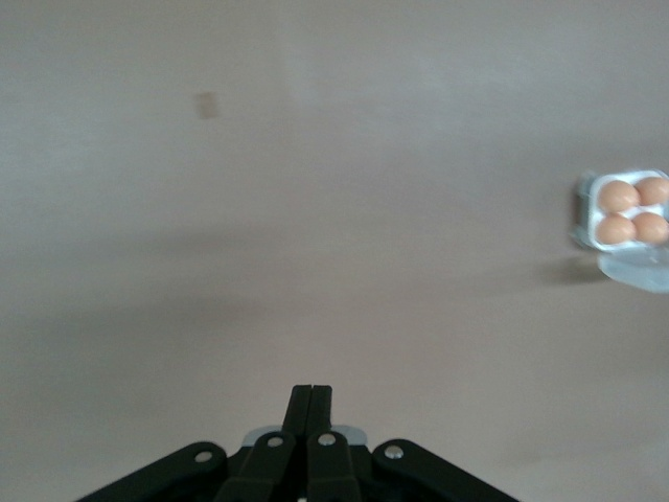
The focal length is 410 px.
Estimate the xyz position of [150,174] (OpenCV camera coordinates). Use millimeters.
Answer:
(-236, -102, 507)

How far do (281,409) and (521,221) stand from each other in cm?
43.4

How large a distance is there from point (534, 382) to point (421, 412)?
0.178 metres

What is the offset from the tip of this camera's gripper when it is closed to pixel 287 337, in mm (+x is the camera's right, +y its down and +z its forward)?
(-60, 53, 406)

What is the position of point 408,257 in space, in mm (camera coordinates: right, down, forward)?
(96, 3, 554)

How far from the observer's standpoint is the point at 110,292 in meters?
0.539

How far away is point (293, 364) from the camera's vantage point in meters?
0.581

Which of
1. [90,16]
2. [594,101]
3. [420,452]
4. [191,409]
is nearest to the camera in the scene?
[420,452]

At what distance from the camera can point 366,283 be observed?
55.9 cm

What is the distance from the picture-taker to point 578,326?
23.47 inches

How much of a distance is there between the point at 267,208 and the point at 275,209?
0.011 metres

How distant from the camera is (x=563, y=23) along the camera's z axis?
1.627ft

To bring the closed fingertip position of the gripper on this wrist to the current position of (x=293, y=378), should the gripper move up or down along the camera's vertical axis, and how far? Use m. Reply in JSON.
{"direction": "down", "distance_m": 0.115}

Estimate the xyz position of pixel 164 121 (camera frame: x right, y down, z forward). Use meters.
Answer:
(-0.212, -0.164, 0.494)

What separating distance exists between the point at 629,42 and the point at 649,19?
3.2 cm

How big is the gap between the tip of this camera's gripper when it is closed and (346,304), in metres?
0.401

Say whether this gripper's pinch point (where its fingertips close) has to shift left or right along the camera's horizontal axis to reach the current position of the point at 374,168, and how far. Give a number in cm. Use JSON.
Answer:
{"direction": "right", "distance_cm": 5.8}

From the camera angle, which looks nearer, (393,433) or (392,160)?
(392,160)

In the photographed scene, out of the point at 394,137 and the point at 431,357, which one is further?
the point at 431,357

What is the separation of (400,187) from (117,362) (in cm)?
45.9

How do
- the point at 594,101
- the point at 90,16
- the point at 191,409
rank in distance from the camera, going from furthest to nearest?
the point at 191,409 > the point at 594,101 > the point at 90,16

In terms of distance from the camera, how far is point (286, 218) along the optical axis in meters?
0.531

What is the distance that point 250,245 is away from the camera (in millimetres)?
536

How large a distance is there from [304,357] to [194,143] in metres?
0.322

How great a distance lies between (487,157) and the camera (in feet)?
1.735

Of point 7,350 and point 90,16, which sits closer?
point 90,16

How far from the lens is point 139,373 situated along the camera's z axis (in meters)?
0.570
